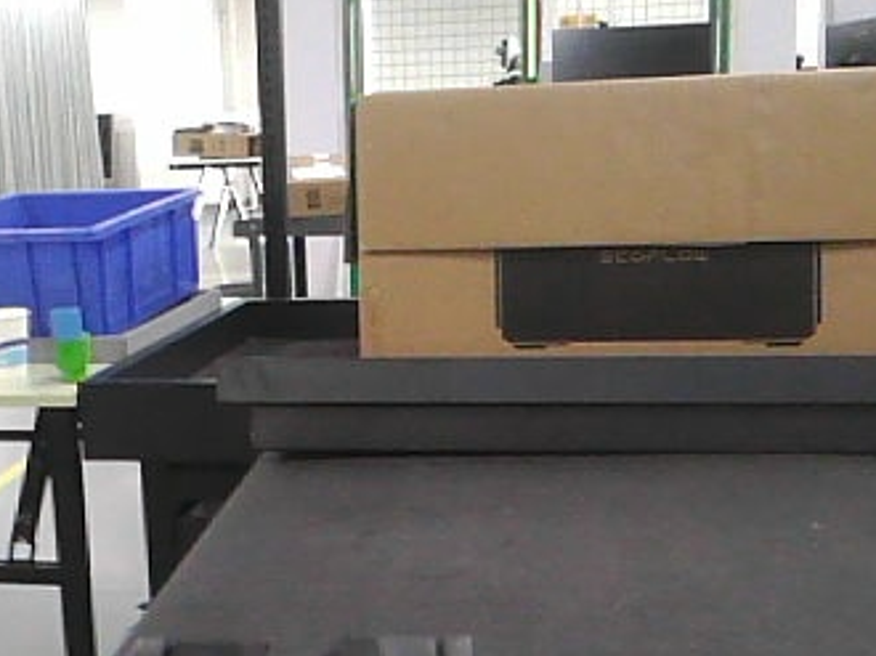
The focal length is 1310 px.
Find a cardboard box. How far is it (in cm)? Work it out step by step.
Location: (694, 213)
Edges: (665, 79), (667, 350)
Size in pixels = sqrt((667 - 665)**2 + (350 - 79)**2) = 271 px
True size ~ 22.4 cm
Depth = focal length * true size / size in pixels = 1310 * 22.4 / 271 = 108.3 cm
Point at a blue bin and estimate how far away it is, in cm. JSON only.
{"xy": [110, 253], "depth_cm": 201.0}
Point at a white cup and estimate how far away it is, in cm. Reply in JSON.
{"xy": [3, 325], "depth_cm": 188.9}
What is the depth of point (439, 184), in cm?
112.0
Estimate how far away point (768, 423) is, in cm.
107.7
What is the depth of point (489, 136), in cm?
110.8
